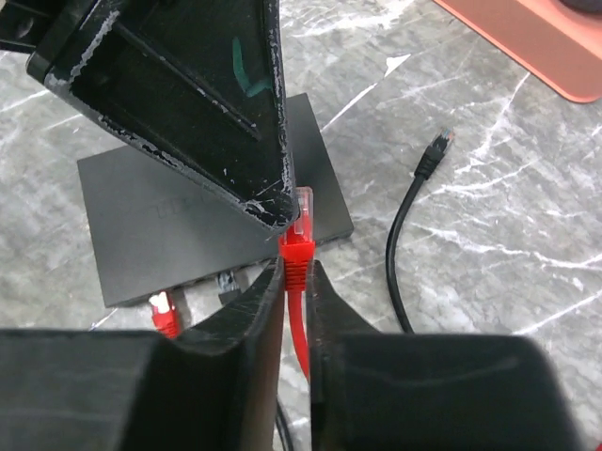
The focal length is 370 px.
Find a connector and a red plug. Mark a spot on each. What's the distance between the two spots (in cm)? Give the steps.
Connector: at (437, 147), depth ≈ 26.1 cm
Red plug: at (166, 321), depth ≈ 22.6 cm
Gap in the image plane ≈ 21.2 cm
Depth gap = 26.1 - 22.6 = 3.5 cm
Total distance = sqrt(gap in the image plane^2 + depth gap^2) = sqrt(21.2^2 + 3.5^2) = 21.5 cm
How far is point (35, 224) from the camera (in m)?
0.26
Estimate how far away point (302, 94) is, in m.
0.25
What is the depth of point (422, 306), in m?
0.24
